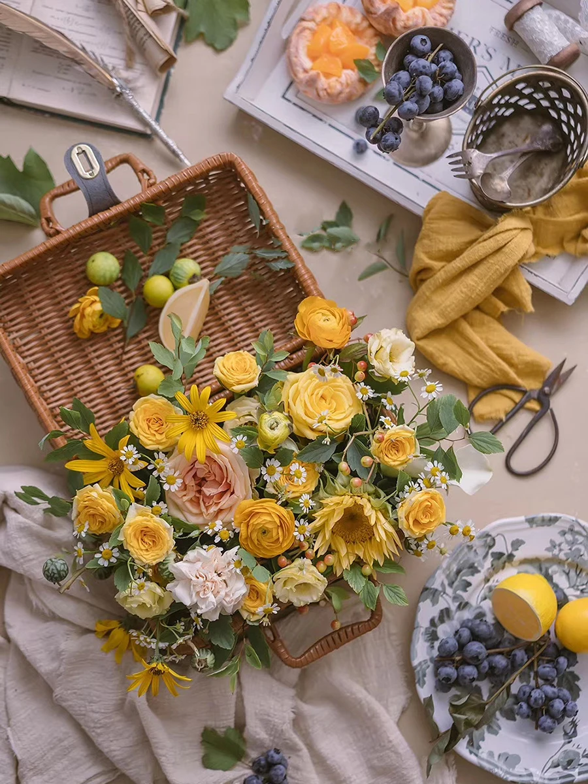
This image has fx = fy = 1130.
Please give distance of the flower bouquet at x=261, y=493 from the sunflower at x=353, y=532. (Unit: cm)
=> 9.7cm
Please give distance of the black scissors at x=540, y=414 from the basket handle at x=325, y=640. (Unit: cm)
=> 34.5cm
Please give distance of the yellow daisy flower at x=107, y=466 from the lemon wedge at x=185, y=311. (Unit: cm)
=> 21.5cm
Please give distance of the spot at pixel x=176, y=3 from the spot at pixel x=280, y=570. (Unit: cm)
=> 65.1cm
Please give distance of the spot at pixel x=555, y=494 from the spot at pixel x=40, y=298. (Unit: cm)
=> 59.4cm
